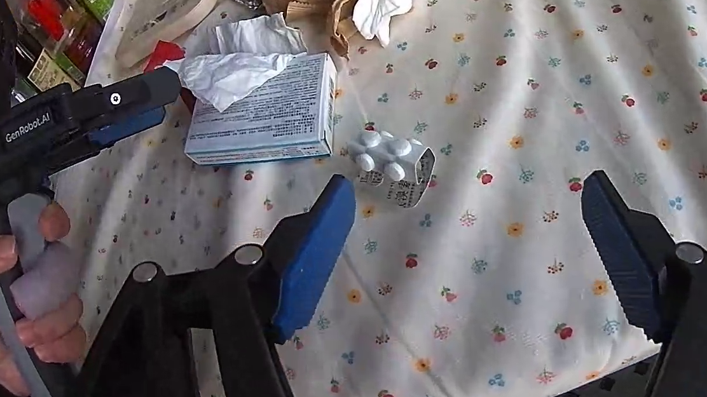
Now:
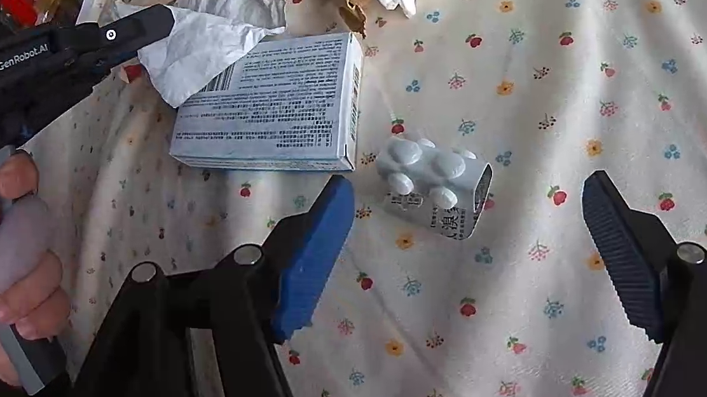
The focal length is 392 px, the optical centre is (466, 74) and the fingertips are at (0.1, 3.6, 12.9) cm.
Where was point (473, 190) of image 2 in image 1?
[415, 165]
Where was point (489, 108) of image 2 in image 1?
[439, 113]
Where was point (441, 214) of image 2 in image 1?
[396, 189]
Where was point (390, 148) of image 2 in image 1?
[359, 136]
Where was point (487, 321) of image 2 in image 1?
[426, 273]
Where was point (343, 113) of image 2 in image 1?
[322, 109]
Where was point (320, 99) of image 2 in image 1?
[305, 100]
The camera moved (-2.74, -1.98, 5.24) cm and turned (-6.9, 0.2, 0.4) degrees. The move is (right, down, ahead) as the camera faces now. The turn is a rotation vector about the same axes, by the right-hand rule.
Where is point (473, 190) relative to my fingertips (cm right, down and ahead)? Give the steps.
Match in image 1: (415, 165)
Lens distortion: small
Without the rotation = (415, 165) rotated by (6.9, -0.2, -0.4) degrees = (415, 117)
Shift in y = 117 - 190 = -73 px
Pixels from centre = 117 - 74 = 43 px
Depth = (focal length × move down - pixels from centre × move ahead) / shift = (392 × (-1.98) - 43 × 5.24) / (-73) = (-776.16 - 225.32) / (-73) = -1001.48 / (-73) = 13.7 cm
Right of the camera ≈ 0.3 cm
Down from the camera ≈ 4.2 cm
From the fingertips = (right, down, depth) - fingertips = (0.3, 4.2, 13.7) - (0.1, 3.6, 12.9) = (0.2, 0.6, 0.8) cm
Between the fingers? maybe
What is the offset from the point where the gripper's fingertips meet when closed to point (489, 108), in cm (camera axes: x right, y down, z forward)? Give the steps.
Match in image 1: (439, 113)
Lens distortion: small
Without the rotation = (439, 113) rotated by (6.9, -0.2, -0.4) degrees = (438, 66)
Shift in x = 438 - 489 = -51 px
Pixels from centre = 438 - 466 = -28 px
Depth = (focal length × move right - pixels from centre × move ahead) / shift = (392 × (-2.74) - (-28) × 5.24) / (-51) = (-1074.08 - (-146.72)) / (-51) = -927.36 / (-51) = 18.2 cm
Right of the camera = (x - centre x) × depth / focal length = (489 - 466) × 18.2 / 392 = 1.1 cm
Down from the camera = (y - centre y) × depth / focal length = (108 - 74) × 18.2 / 392 = 1.6 cm
From the fingertips = (right, down, depth) - fingertips = (1.1, 1.6, 18.2) - (0.1, 3.6, 12.9) = (1.0, -2.0, 5.3) cm
Between the fingers? no
